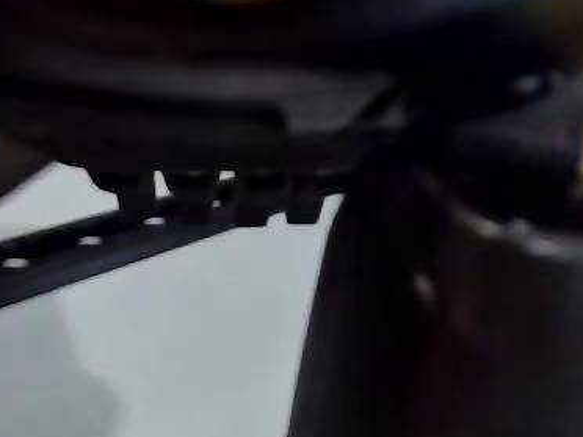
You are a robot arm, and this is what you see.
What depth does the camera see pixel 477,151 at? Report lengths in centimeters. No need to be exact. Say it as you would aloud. Six centimetres.
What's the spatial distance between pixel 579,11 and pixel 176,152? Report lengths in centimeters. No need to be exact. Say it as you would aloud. Five centimetres.
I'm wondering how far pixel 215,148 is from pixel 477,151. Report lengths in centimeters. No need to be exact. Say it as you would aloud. Three centimetres.
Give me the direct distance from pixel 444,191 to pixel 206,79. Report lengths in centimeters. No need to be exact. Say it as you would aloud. Three centimetres.
